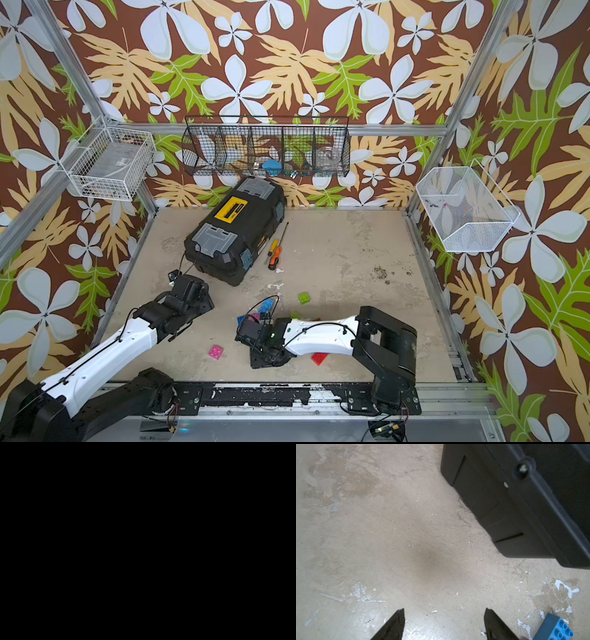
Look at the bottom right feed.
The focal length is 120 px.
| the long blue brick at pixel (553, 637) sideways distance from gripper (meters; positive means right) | 0.164 |
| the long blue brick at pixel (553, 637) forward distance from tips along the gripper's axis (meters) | 0.046 |
